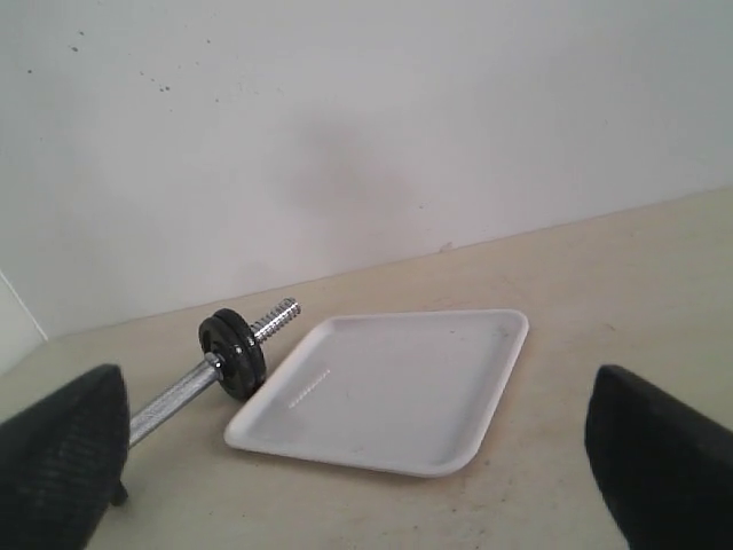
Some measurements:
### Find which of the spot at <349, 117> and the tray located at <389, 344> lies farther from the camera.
Looks like the spot at <349, 117>.

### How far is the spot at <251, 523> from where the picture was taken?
Estimated at 0.44 meters.

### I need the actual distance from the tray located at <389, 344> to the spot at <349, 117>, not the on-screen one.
Straight line: 0.28 meters.

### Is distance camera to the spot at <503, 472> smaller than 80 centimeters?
yes

